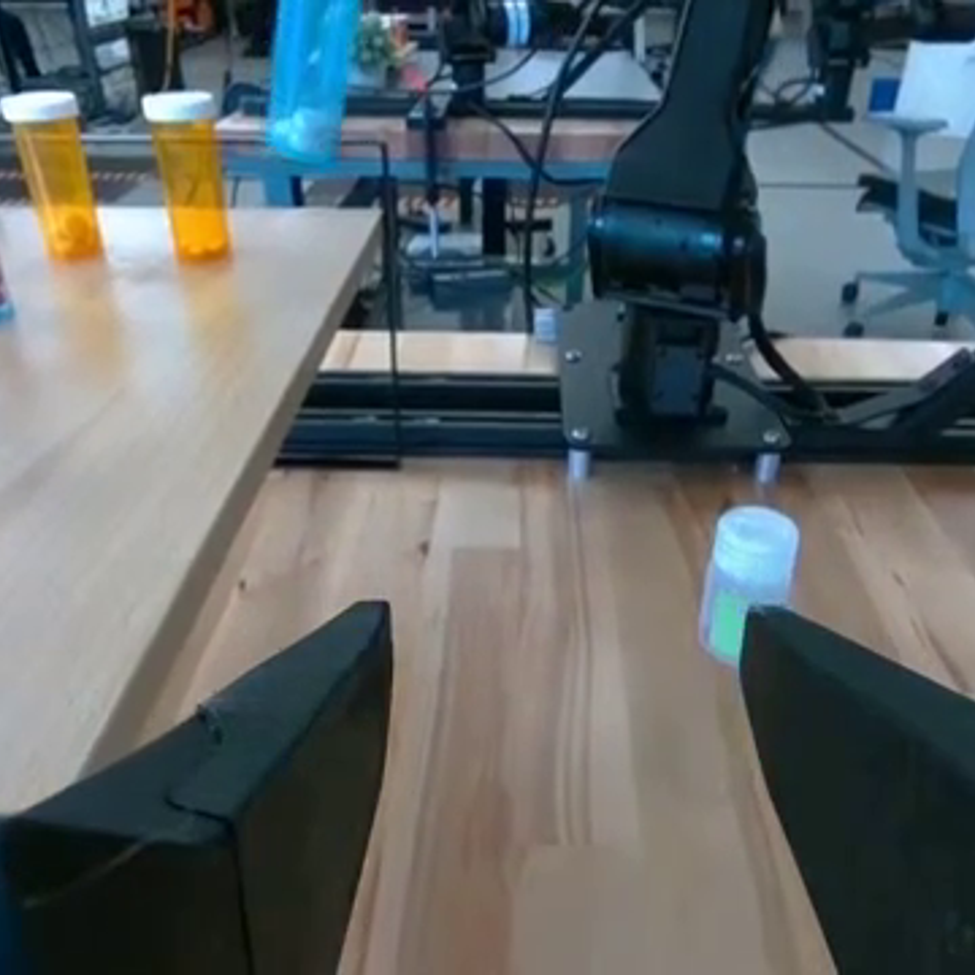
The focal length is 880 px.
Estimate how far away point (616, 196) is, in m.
0.437
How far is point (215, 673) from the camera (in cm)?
36.0
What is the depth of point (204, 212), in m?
0.346
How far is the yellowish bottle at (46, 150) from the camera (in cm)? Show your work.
Real size ≈ 6.1 cm
Endpoints: (36, 93), (67, 258)
Size in the image = √((67 - 36)² + (258 - 93)²) = 168 px
Distance from the camera = focal length · real size / size in the image = 880 · 6.1 / 168 = 32.0 cm
